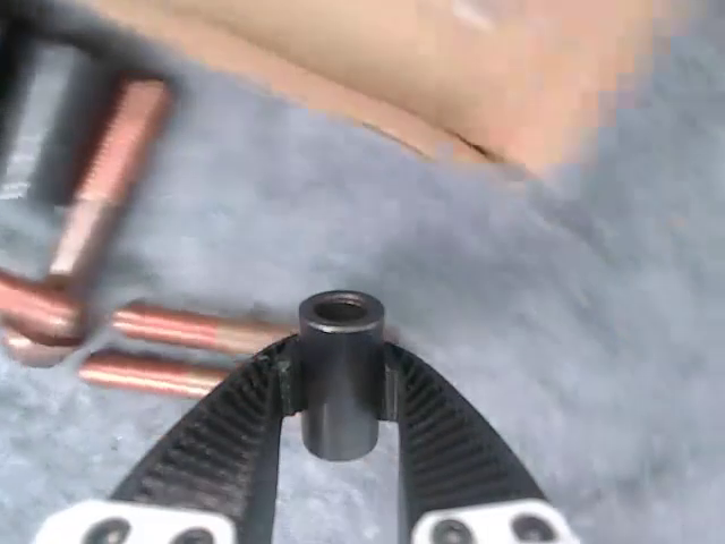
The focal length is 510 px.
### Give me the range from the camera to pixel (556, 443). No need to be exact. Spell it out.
One hundred fifty-seven millimetres

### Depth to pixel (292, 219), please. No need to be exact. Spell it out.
One hundred thirty-two millimetres

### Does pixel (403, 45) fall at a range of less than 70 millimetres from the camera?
Nope

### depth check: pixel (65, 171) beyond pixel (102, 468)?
Nope

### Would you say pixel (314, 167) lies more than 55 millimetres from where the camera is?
Yep

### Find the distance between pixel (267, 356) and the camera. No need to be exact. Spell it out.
One hundred fifteen millimetres

